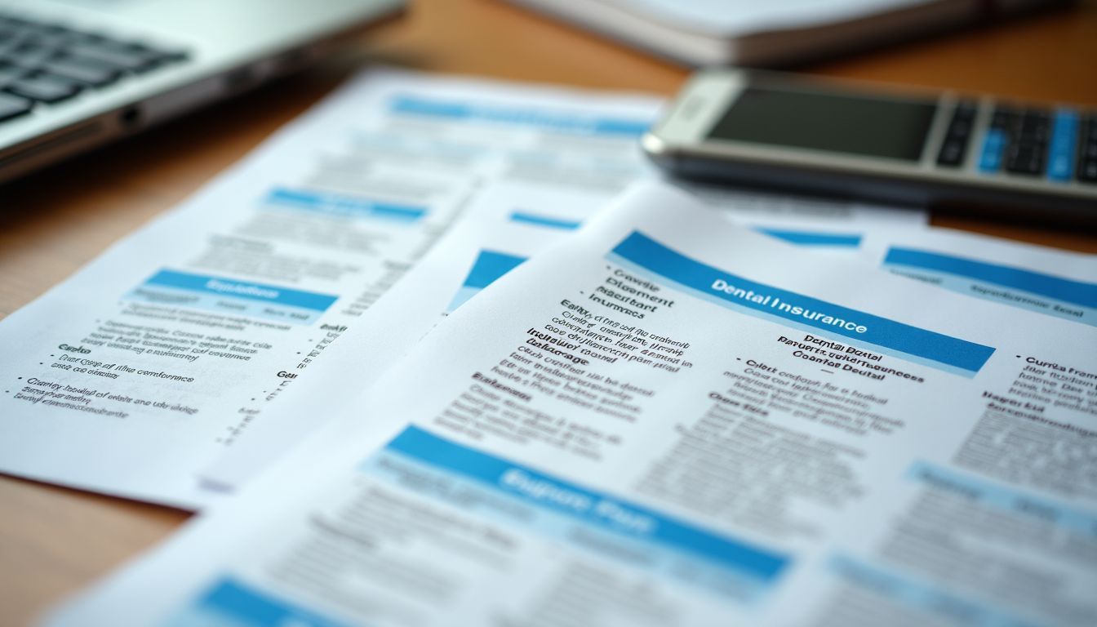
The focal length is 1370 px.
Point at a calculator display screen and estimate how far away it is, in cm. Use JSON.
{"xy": [828, 122], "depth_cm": 33.2}
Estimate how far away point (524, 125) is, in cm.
36.0
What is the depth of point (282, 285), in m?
0.293
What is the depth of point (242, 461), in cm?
24.4
